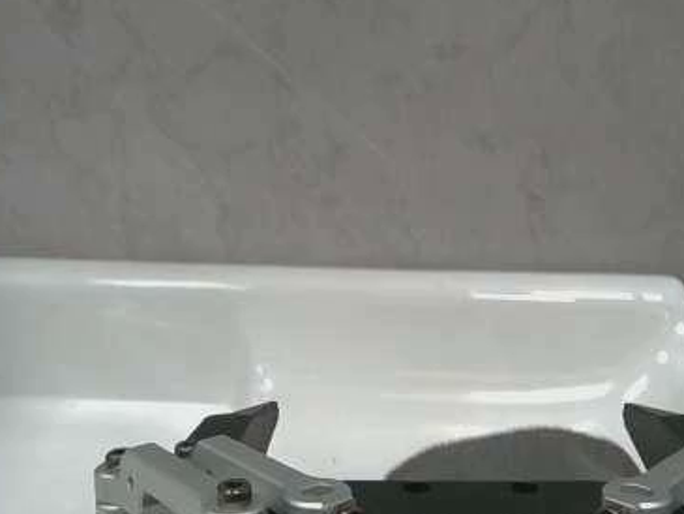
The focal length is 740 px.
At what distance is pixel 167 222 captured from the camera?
379 millimetres

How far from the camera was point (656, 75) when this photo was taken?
331 millimetres

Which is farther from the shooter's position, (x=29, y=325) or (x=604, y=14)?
(x=29, y=325)

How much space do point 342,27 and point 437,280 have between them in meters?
0.131

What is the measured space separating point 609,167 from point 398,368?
14.4cm

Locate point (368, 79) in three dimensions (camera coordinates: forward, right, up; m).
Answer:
(0.343, 0.013, 0.083)

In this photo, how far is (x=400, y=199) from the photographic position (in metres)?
0.365

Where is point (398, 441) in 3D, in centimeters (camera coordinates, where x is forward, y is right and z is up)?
(33.6, 2.6, -8.5)

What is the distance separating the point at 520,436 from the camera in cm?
28.5

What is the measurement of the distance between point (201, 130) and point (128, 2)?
0.065m

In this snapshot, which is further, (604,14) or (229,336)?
(229,336)

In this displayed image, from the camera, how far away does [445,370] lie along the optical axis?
35.3cm

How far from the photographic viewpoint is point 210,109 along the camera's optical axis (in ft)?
1.165

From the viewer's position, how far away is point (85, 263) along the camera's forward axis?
0.388m

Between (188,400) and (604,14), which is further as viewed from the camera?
(188,400)

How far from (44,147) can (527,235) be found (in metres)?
0.242

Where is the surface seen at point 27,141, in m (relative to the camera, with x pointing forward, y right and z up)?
(0.369, -0.151, 0.056)

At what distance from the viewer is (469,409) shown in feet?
1.135

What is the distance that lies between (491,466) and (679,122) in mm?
190

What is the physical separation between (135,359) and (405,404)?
138mm

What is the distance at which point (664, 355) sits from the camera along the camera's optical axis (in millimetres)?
335
